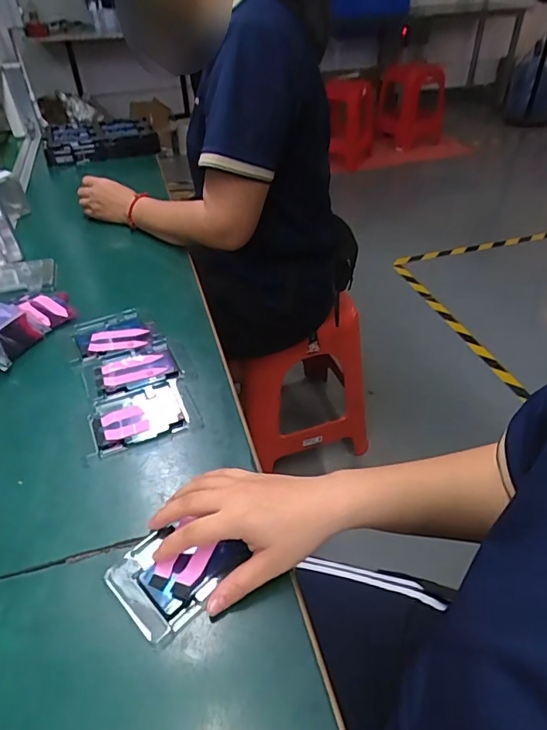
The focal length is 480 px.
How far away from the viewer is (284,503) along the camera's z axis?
15.13 inches

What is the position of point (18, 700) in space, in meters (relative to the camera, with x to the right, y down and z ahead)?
(-0.174, 0.230, 0.327)

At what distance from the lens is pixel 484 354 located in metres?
1.616

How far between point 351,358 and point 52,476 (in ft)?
2.609

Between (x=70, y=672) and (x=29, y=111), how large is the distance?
1.433 meters

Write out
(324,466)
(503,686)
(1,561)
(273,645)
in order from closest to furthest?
(503,686), (273,645), (1,561), (324,466)

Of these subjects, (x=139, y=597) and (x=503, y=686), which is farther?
(x=139, y=597)

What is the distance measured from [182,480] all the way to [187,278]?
0.391 metres

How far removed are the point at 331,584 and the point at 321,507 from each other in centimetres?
20.5

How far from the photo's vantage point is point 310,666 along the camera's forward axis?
348 mm

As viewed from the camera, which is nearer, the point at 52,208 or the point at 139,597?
the point at 139,597

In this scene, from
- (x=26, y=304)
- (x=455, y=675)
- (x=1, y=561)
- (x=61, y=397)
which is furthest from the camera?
(x=26, y=304)

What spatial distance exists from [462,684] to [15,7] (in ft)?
5.195

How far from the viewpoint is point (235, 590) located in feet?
1.218

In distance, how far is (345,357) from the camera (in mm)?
1135

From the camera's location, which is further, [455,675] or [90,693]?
[90,693]

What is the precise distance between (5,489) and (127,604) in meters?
0.184

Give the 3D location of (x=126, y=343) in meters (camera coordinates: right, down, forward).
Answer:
(-0.187, -0.027, 0.610)

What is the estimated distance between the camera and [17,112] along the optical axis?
1.291m

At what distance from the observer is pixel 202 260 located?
866mm

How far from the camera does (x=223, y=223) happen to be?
77.9 cm

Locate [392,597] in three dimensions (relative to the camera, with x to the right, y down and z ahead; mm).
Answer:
(128, 250, 514)

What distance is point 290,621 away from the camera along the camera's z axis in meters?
0.370
